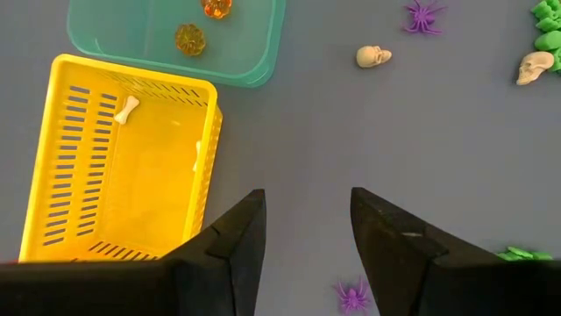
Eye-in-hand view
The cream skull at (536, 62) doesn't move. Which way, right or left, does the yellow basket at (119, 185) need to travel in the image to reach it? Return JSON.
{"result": "right"}
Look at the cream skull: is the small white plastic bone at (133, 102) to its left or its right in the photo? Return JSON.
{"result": "left"}
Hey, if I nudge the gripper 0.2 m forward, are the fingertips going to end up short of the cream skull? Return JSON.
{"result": false}
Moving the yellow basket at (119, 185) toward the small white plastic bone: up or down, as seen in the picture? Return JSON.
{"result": "up"}
